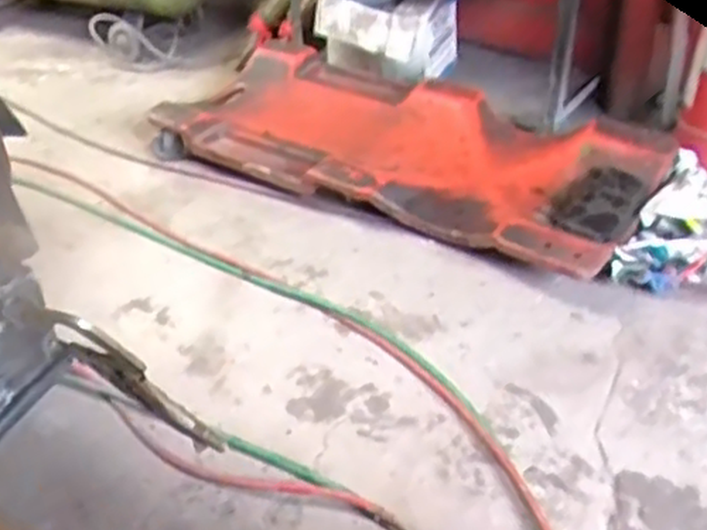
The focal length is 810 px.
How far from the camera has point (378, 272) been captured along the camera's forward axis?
4.558 ft

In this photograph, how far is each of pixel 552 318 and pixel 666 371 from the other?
187 mm

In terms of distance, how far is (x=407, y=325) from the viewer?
1.296m

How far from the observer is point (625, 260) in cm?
132.9

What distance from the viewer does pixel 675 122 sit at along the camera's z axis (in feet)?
5.518

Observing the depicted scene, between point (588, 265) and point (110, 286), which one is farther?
point (110, 286)

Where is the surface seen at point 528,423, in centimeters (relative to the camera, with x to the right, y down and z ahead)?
(24.2, 22.0, 113.4)

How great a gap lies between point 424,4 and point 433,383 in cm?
96.5

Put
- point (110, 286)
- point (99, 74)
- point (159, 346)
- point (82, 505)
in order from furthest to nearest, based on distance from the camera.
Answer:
point (99, 74), point (110, 286), point (159, 346), point (82, 505)

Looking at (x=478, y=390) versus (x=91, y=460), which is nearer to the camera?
(x=91, y=460)

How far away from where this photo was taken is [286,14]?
2.043 meters

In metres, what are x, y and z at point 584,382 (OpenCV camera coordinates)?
(0.335, 0.170, 1.184)

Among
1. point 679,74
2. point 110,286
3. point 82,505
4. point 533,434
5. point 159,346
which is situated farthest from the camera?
point 679,74

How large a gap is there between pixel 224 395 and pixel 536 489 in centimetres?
46.0

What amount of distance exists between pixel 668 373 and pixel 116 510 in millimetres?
801

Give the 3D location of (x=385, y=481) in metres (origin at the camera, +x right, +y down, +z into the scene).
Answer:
(0.041, 0.276, 1.043)

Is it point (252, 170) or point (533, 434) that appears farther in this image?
point (252, 170)

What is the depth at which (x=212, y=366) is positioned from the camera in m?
1.228

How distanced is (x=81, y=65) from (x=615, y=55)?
1.365 meters

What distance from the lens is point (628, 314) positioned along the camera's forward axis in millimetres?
1305

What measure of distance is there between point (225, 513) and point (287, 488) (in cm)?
8.3

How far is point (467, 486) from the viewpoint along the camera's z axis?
3.450ft

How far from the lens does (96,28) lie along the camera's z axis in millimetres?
2160
